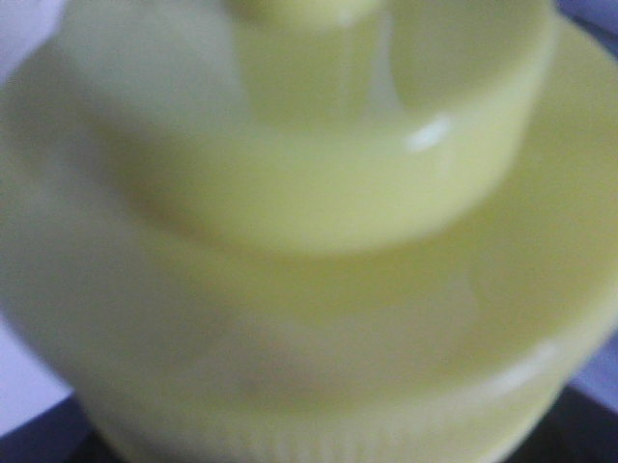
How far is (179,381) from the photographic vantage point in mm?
92

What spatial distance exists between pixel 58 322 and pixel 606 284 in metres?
0.262

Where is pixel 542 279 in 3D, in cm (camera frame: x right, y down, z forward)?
(14.3, 3.6, 29.0)

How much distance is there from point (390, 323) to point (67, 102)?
225 millimetres

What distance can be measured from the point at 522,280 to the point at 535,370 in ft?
0.247

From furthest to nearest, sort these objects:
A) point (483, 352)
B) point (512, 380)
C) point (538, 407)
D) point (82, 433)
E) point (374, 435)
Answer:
point (483, 352) → point (512, 380) → point (374, 435) → point (538, 407) → point (82, 433)

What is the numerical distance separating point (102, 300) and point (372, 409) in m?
0.176

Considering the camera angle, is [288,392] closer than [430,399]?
No

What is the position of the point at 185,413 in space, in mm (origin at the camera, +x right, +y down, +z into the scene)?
(-18, 30, 74)

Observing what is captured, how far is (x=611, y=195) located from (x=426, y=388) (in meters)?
0.299

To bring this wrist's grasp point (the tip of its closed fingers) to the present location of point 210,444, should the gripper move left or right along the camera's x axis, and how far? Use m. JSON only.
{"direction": "left", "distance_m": 0.017}

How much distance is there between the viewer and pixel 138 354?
0.120 m

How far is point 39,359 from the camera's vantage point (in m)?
0.192

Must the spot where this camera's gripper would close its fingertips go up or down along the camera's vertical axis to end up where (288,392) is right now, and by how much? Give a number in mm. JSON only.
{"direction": "down", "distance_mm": 29}

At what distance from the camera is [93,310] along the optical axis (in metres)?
0.261

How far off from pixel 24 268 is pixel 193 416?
0.247 m

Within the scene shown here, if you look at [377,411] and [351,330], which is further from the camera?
[351,330]

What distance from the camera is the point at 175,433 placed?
0.224 feet

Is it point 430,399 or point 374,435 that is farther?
point 374,435

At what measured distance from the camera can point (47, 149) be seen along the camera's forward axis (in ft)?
0.724

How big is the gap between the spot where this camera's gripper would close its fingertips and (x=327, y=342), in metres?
0.106

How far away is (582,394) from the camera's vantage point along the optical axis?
9.1cm

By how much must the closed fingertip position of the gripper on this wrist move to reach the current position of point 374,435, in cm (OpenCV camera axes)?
(1.8, 3.5, 3.3)

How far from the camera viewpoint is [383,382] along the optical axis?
10.2 centimetres

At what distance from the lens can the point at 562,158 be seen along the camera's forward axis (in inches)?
13.79

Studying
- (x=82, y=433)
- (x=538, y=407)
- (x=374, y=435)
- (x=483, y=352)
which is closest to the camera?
(x=82, y=433)

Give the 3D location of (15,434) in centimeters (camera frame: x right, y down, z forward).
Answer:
(-4.9, 3.6, 8.0)
